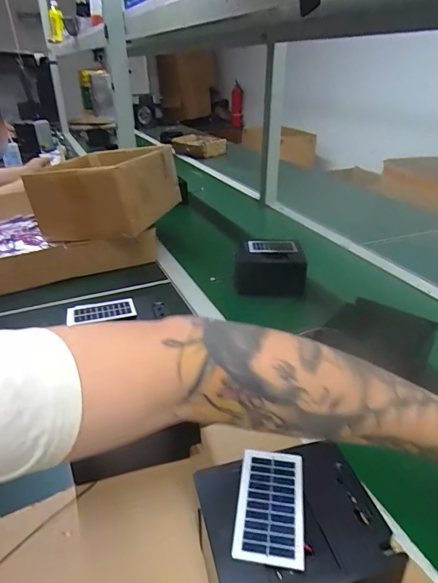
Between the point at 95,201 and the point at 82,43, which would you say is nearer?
the point at 95,201

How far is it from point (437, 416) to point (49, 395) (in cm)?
26.1

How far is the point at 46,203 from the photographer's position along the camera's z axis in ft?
2.819

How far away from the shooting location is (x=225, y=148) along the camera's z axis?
1.844m

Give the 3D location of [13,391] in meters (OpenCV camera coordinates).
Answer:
(-0.114, 0.055, 0.218)

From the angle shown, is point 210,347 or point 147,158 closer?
point 210,347

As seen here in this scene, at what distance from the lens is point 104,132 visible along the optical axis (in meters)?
2.418

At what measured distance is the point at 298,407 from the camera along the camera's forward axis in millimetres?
275

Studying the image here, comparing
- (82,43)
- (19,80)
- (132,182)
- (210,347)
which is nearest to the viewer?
(210,347)

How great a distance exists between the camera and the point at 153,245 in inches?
34.00

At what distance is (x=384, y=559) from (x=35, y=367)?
0.921ft

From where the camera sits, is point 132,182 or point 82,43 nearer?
point 132,182

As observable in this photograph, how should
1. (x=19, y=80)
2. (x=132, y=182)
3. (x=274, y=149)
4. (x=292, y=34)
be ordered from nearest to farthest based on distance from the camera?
(x=132, y=182), (x=292, y=34), (x=274, y=149), (x=19, y=80)

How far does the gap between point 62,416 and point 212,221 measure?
1104 millimetres

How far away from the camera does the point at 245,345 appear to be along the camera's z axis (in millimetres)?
277

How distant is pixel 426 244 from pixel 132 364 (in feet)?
3.228

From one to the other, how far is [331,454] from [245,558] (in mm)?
121

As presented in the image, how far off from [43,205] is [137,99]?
1971 millimetres

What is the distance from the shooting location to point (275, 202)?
1.278m

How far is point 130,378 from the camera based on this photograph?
0.880ft

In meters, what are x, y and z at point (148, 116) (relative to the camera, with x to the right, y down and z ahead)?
(-0.446, -1.111, 2.507)

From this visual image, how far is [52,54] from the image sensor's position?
2.061m

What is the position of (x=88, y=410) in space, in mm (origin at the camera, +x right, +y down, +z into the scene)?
(-86, 79, 262)
